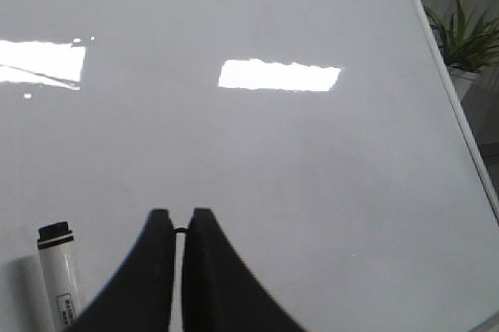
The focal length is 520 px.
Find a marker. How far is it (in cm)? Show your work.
Location: (55, 238)
Edge pixels: (44, 280), (75, 274)
Apparent size = sqrt((75 - 44)^2 + (280 - 274)^2) = 32 px
Real size ≈ 1.4 cm
Distance from the camera = focal length * real size / apparent size = 520 * 1.4 / 32 = 22.8 cm
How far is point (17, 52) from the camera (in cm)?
26.9
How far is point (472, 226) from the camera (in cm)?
52.7
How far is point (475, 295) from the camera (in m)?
0.490
